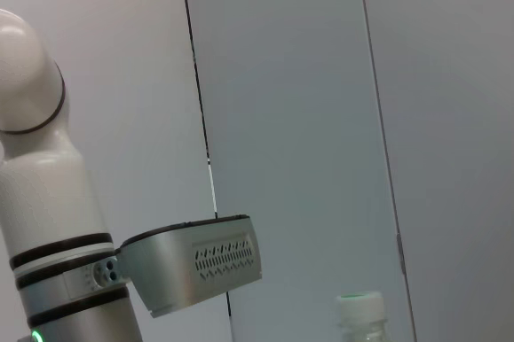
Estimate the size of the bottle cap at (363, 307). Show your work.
Real size ≈ 2.9 cm
Edges: (340, 311), (383, 304)
Apparent size = √((383 − 340)² + (311 − 304)²) = 44 px
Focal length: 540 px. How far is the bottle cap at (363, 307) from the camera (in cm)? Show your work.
Depth = focal length × real size / apparent size = 540 × 2.9 / 44 = 35.6 cm
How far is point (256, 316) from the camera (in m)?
0.885
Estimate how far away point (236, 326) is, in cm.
93.7
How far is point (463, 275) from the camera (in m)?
0.573
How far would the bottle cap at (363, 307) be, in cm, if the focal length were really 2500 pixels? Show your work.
Depth = focal length × real size / apparent size = 2500 × 2.9 / 44 = 164.8 cm
